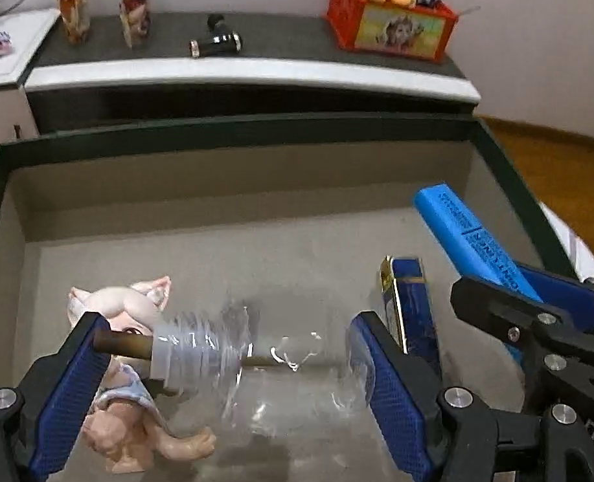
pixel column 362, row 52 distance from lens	98.9 centimetres.
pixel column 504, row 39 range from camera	123.3 centimetres.
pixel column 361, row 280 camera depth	21.3 centimetres.
